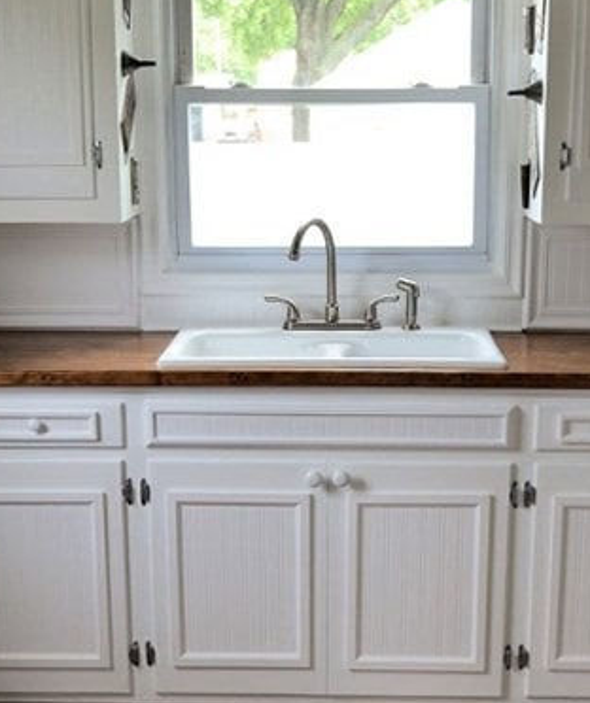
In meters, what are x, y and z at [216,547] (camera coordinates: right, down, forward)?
(-0.18, 0.46, 2.67)

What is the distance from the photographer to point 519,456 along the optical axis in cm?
260

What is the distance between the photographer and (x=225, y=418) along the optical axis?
2.60 meters

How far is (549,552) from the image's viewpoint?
2.63m

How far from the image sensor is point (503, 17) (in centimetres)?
292

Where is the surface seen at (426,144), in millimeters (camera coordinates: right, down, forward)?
(357, -563, 3046)

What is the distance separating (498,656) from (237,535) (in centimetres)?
69

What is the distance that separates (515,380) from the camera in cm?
254

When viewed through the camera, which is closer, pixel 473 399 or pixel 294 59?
pixel 473 399

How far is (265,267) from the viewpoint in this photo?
10.1ft

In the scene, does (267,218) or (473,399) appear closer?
(473,399)

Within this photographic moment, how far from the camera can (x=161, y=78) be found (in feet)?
9.84

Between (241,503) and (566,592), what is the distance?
31.2 inches

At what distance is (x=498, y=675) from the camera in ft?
8.90

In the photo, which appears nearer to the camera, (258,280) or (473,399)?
(473,399)

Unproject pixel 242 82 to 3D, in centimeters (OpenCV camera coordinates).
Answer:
(-14, -73, 303)

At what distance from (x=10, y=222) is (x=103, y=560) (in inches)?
33.8

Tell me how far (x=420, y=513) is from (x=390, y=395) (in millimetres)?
290

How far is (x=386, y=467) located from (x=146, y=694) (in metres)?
0.82

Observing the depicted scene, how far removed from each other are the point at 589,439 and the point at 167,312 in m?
1.19

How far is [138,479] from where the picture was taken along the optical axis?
2.65m
